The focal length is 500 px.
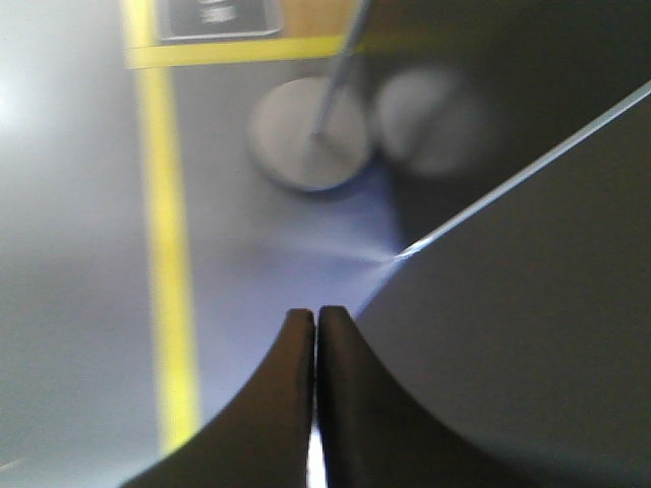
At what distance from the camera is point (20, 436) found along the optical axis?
90.1cm

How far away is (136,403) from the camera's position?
0.946 metres

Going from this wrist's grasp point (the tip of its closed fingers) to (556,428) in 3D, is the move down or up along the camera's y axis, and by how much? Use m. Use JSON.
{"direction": "down", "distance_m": 0.111}

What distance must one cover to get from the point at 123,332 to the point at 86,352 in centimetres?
7.3

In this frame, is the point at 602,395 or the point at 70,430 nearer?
the point at 602,395

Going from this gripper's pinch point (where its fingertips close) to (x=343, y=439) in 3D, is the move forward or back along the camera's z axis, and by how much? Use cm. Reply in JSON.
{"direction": "back", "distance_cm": 4.9}

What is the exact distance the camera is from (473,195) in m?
0.700

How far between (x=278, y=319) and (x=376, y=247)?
0.279 m

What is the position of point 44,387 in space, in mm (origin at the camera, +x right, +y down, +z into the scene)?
(-494, 307, 933)

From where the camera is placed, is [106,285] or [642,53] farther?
[106,285]

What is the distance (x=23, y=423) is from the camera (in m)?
0.908

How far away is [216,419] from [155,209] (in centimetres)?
104.2

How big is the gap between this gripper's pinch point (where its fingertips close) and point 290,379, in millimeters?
37

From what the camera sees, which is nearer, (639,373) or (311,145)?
(639,373)

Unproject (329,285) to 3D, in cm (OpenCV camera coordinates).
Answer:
(3.9, 13.8, 108.9)

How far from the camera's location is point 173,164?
1137mm

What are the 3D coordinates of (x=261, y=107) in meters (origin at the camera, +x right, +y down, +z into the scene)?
(-0.112, -0.263, 1.139)

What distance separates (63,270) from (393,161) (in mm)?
690

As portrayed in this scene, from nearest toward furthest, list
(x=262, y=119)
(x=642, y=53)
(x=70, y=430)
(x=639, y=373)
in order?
1. (x=639, y=373)
2. (x=642, y=53)
3. (x=70, y=430)
4. (x=262, y=119)

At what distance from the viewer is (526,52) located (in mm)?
550

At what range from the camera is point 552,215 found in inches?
20.42

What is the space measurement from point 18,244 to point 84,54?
47.3cm

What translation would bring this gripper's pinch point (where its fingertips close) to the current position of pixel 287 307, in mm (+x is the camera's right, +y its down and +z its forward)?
(-50, 149, 921)

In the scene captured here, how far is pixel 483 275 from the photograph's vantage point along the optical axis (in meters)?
0.610

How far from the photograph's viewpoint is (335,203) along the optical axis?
1.129 metres

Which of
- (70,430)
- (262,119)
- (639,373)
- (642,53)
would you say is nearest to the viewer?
(639,373)

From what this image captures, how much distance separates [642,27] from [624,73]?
0.136 feet
